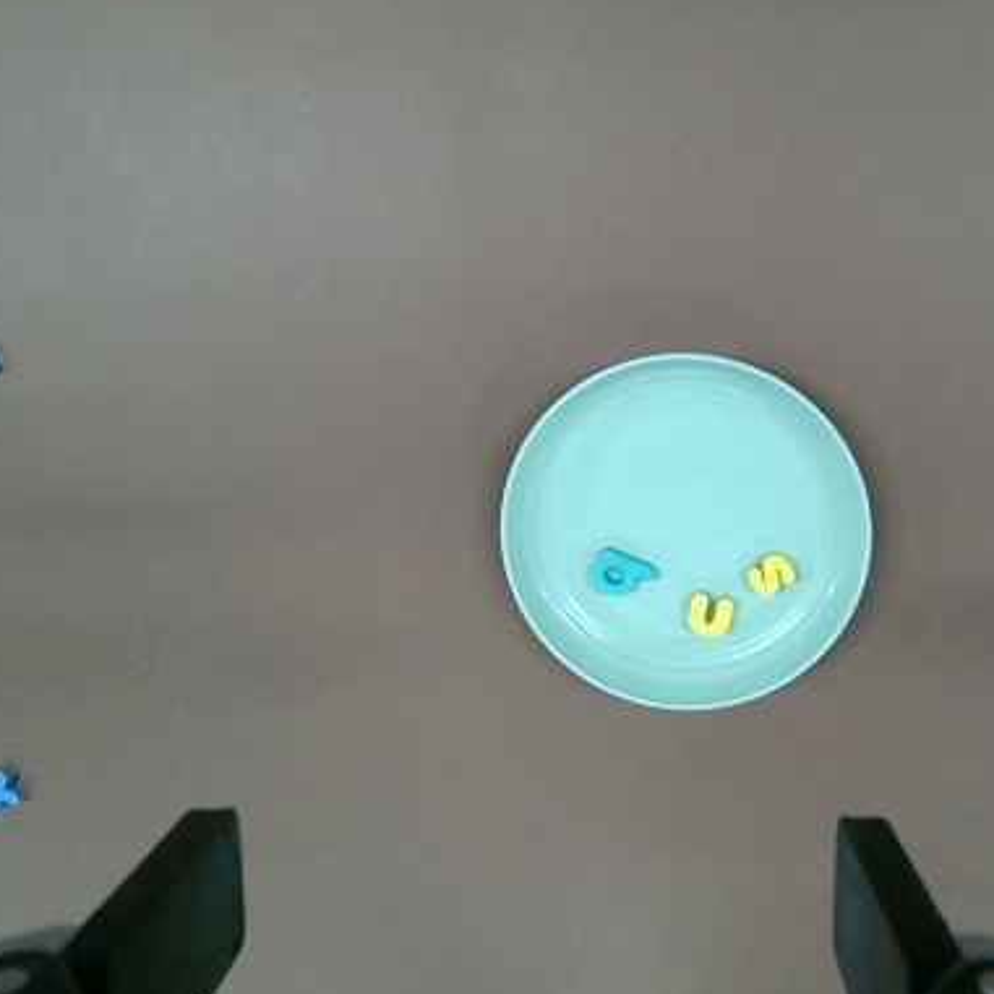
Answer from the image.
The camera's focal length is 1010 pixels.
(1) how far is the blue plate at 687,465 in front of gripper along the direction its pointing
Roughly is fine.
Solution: 396mm
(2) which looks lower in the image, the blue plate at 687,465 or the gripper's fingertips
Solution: The gripper's fingertips
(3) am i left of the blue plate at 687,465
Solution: Yes
